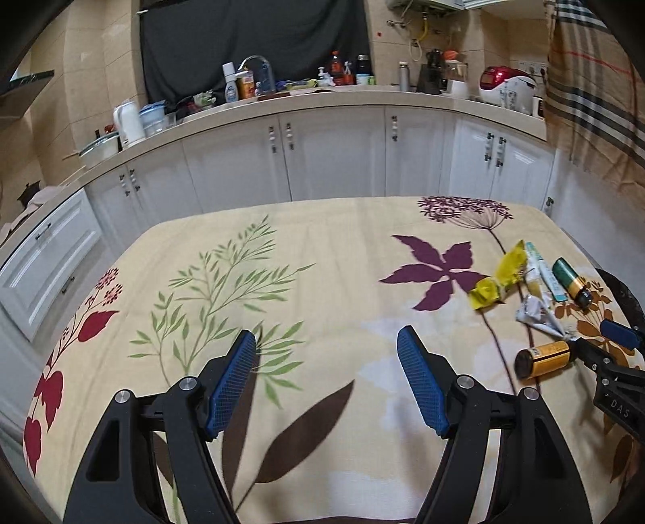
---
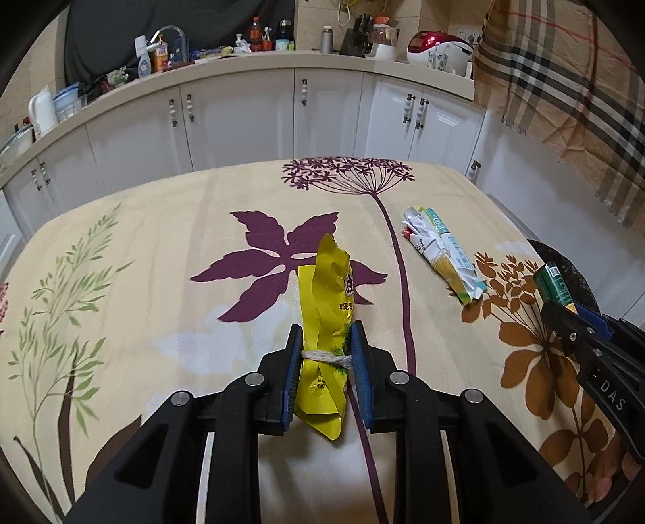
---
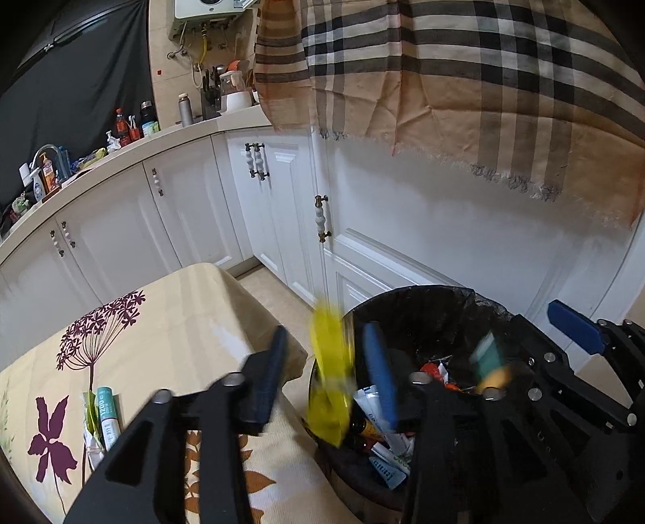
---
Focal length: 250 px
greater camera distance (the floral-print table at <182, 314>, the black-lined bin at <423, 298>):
black-lined bin
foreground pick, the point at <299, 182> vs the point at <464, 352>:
point at <464, 352>
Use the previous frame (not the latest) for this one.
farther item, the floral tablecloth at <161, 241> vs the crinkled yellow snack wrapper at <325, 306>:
floral tablecloth
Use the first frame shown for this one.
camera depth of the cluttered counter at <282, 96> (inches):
32.5
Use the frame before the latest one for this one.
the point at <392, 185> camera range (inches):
10.3
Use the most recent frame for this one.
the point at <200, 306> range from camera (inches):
8.3
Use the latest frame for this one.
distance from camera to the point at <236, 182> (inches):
36.9
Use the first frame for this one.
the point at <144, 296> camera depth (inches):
9.5
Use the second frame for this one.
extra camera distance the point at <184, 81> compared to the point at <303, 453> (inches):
18.5
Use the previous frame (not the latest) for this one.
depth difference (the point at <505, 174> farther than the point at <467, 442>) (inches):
16.6
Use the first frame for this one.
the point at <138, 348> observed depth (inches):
7.2
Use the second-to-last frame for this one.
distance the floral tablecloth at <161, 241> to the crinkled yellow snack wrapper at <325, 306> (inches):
6.7
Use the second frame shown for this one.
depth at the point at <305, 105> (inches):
32.6
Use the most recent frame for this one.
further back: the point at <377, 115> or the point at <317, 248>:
point at <317, 248>
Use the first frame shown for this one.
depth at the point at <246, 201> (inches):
41.0
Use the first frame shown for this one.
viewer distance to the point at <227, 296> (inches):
9.1
